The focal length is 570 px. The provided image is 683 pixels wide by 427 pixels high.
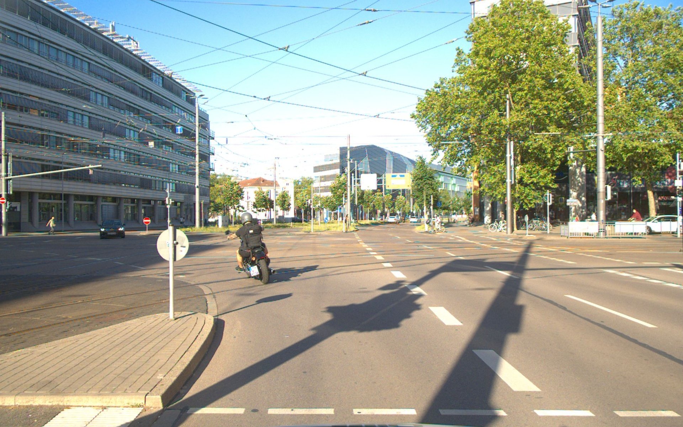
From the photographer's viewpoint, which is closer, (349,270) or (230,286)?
(230,286)

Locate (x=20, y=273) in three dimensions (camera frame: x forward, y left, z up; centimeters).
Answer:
(1639, 932, -173)

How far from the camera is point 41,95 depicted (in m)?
63.9

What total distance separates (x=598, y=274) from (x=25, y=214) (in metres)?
64.5

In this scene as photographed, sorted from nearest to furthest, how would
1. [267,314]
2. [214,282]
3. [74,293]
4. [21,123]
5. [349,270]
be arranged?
[267,314]
[74,293]
[214,282]
[349,270]
[21,123]

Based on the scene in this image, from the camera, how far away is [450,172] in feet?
184

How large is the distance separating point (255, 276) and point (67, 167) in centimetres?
6454

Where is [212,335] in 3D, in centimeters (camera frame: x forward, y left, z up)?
(681, 159, -142)

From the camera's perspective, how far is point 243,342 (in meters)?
7.12

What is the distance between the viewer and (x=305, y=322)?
8.30m

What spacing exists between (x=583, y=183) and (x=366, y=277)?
71868 millimetres

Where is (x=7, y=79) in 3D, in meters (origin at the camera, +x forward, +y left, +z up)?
(59.68, 35.30, 12.92)

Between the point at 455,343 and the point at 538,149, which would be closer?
the point at 455,343

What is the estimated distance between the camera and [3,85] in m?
59.3

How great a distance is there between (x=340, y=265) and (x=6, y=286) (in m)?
8.79

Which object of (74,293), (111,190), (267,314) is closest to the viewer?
(267,314)

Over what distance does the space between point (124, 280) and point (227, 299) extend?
4.60m

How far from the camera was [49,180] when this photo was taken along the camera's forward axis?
65143mm

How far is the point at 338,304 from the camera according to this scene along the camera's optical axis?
32.2ft

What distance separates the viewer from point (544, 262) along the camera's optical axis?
18.2 metres

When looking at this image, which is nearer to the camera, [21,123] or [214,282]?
[214,282]

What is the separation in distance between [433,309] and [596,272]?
7.81 meters

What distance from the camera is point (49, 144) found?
65.5m
